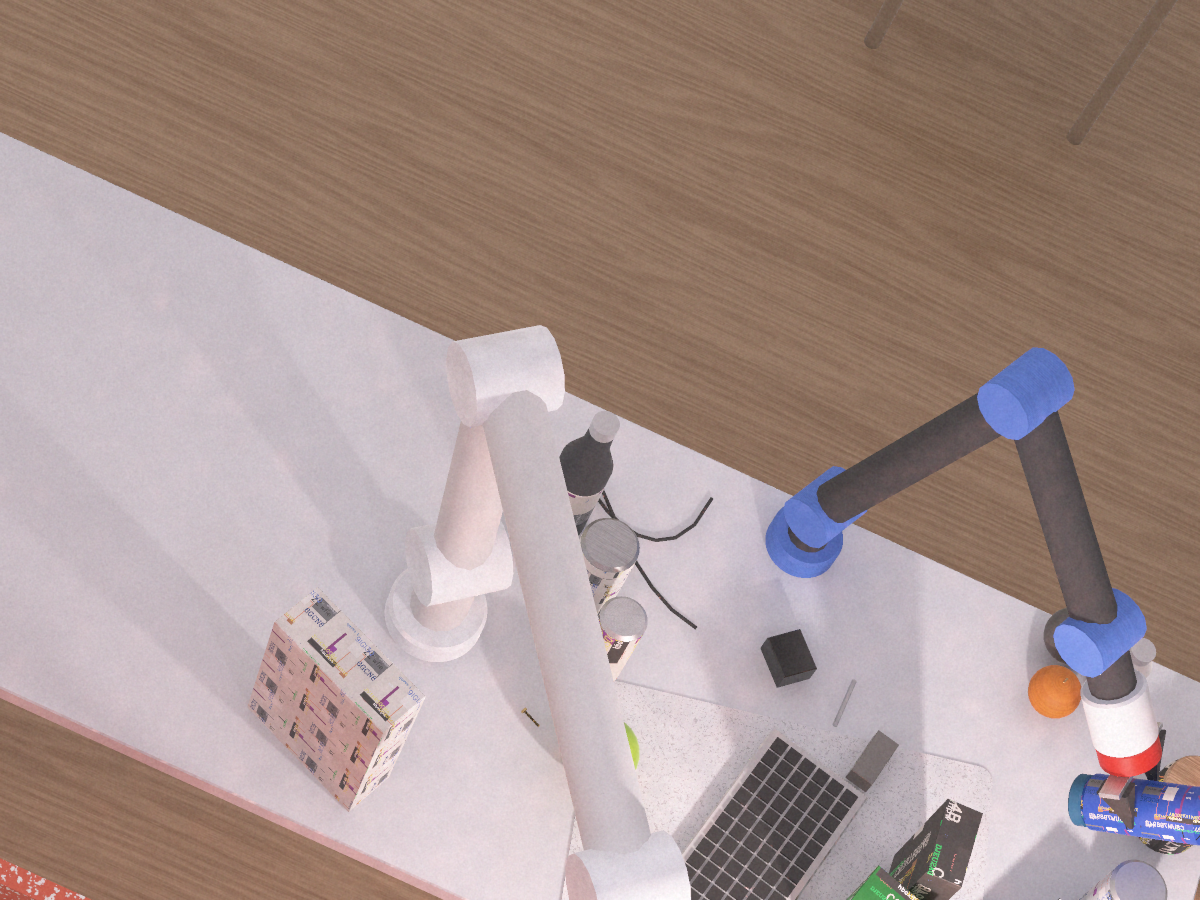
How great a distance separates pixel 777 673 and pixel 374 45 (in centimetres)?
174.9

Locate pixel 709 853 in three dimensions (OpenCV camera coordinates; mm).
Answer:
(118, 436, 3070)

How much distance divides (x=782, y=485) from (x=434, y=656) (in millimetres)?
1363

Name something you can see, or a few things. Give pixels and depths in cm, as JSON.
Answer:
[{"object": "box", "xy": [334, 699], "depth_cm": 286.0}, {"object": "bottle", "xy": [589, 465], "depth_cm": 308.6}]

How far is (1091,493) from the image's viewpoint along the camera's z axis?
4.498m

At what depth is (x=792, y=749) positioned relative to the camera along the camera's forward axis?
3.150 metres

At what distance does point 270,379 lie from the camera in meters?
3.236

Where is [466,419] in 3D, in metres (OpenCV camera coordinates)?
(-0.129, -0.029, 2.747)

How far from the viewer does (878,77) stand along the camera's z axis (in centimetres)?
478.7

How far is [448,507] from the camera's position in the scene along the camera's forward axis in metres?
2.906

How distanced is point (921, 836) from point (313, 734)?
65.6 cm

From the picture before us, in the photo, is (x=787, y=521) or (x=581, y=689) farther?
(x=787, y=521)

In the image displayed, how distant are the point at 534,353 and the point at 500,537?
1.059 ft

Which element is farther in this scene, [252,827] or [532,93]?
[532,93]

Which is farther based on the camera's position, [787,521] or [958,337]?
[958,337]

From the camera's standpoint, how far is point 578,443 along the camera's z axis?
308.9 centimetres

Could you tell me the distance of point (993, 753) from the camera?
10.589ft

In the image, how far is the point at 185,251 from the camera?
10.786 ft
